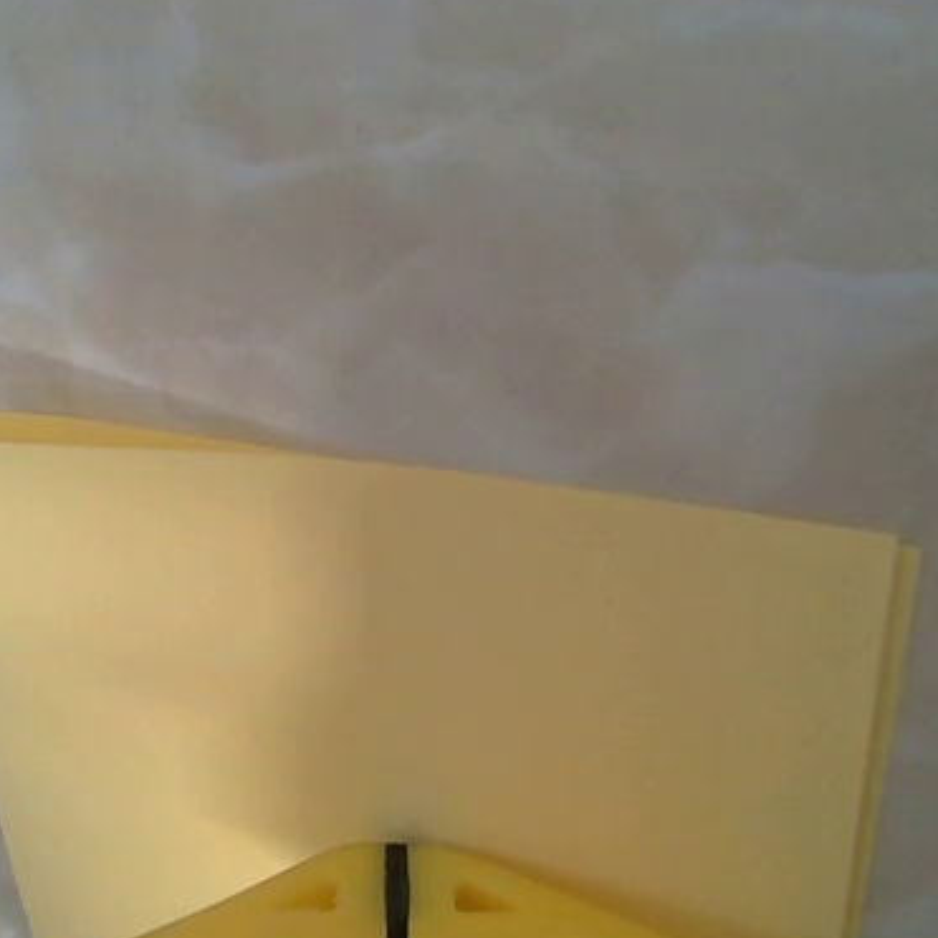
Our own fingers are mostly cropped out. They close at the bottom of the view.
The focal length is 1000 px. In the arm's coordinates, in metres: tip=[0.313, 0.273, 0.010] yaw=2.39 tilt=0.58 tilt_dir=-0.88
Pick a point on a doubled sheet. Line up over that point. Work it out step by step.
Doubled sheet: pixel (398, 638)
Spot straight below the gripper: (409, 891)
Error right in the image ≈ 0.000 m
Error up in the image ≈ 0.028 m
Image right, in the arm's axes = (cos(yaw), sin(yaw)) = (cos(2.39), sin(2.39)) = (-0.731, 0.683)
Image up, in the arm's axes = (-sin(yaw), cos(yaw)) = (-0.683, -0.731)
Move = error right × image right + error up × image up = 0.000 × (-0.731, 0.683) + 0.028 × (-0.683, -0.731) = (-0.019, -0.020) m
Target = tip + move = (0.313, 0.273) + (-0.019, -0.020) = (0.294, 0.253) m
Distance to move = √((-0.019)² + (-0.020)²) = 0.028 m
Lined up already (within 0.02 m)? 0.028 ≥ 0.02, so no
